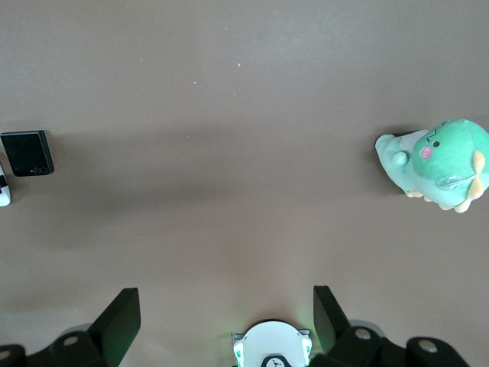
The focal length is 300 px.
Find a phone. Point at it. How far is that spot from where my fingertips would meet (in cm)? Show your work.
Where the fingertips would meet: at (226, 292), depth ≈ 16.4 cm
Phone: at (26, 152), depth ≈ 54.6 cm
Forward = object depth − fingertip depth = 54.6 − 16.4 = 38.2 cm
Right of the fingertips ≈ -40.0 cm
Down from the fingertips ≈ -12.0 cm
Total distance = √(forward² + right² + down²) = √(38.2² + (-40.0)² + (-12.0)²) = 56.6 cm
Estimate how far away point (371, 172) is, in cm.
57.4
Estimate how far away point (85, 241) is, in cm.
62.7
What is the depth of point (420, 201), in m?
0.595
